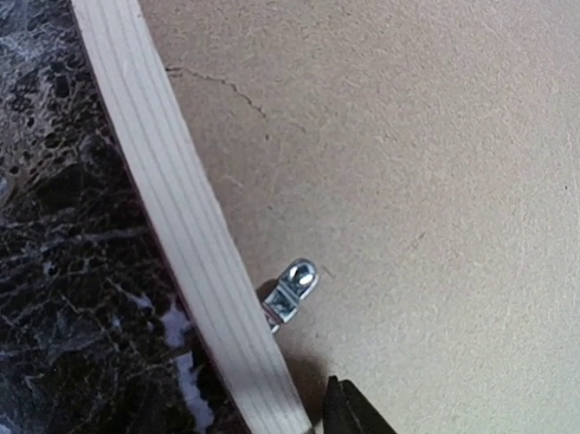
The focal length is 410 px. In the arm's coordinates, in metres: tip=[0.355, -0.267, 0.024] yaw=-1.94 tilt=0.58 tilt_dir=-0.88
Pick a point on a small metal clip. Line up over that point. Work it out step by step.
Small metal clip: at (296, 283)
Going straight down, the gripper lands at: (244, 402)
Error right in the picture ≈ 0.015 m
Error up in the picture ≈ 0.030 m
Picture right, in the arm's axes = (cos(yaw), sin(yaw)) = (cos(-1.94), sin(-1.94)) = (-0.361, -0.933)
Picture up, in the arm's axes = (-sin(yaw), cos(yaw)) = (0.933, -0.361)
Move = error right * picture right + error up * picture up = 0.015 * (-0.361, -0.933) + 0.030 * (0.933, -0.361) = (0.023, -0.025) m
Goal = tip + move = (0.355, -0.267) + (0.023, -0.025) = (0.378, -0.292) m
Length of the move = sqrt(0.023^2 + (-0.025)^2) = 0.034 m
Lined up before the move (within 0.02 m)? 0.034 >= 0.02, so no
